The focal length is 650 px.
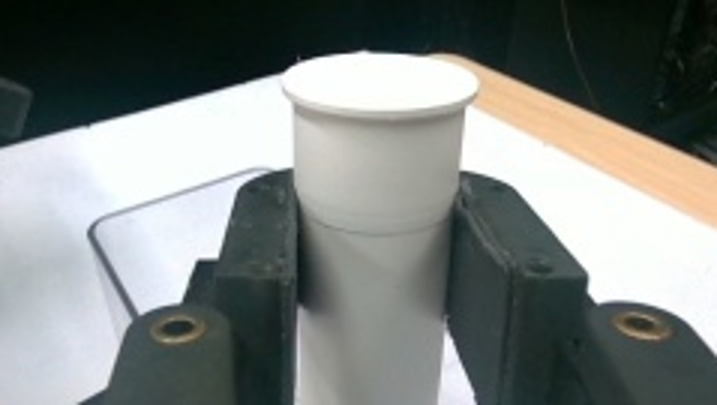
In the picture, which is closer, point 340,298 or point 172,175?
point 340,298

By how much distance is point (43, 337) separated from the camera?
29.2cm

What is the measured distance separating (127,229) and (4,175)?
0.27 meters

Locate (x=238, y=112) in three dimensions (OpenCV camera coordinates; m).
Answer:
(-0.093, -0.069, 0.494)

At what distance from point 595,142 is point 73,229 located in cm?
36.2

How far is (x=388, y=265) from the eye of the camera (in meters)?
0.09

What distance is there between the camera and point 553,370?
0.263 feet

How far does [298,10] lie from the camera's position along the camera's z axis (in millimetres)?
1018

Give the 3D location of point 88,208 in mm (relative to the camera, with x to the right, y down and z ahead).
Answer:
(-163, 4, 382)

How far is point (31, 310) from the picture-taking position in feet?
1.01

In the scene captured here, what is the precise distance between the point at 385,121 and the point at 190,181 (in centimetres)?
34.5

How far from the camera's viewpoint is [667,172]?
1.479 feet

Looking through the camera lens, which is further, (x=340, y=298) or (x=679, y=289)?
(x=679, y=289)

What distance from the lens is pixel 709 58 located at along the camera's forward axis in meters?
1.62

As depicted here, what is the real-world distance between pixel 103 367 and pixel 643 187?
0.34m

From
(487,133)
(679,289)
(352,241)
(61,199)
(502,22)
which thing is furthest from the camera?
(502,22)

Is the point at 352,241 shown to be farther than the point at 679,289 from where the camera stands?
No

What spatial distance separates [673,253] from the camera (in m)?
0.35

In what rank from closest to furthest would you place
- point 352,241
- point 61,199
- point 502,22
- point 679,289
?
point 352,241, point 679,289, point 61,199, point 502,22

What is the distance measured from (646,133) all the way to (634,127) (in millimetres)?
27

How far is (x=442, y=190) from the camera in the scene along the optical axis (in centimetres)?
9.2

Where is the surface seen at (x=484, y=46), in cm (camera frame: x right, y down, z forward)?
(26.9, -33.7, 141.9)
